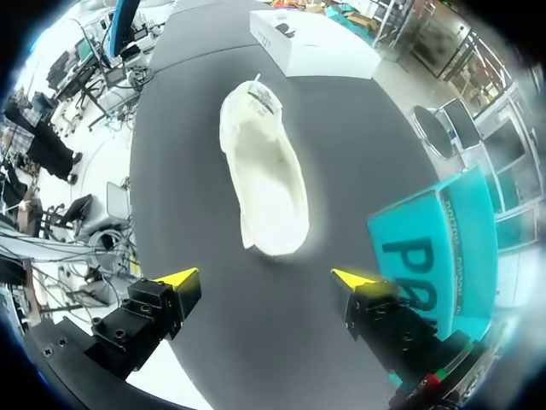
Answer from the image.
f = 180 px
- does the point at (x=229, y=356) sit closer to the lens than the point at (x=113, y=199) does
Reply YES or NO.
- YES
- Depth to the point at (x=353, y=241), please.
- 27.0 cm
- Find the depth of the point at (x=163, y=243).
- 25.8 cm
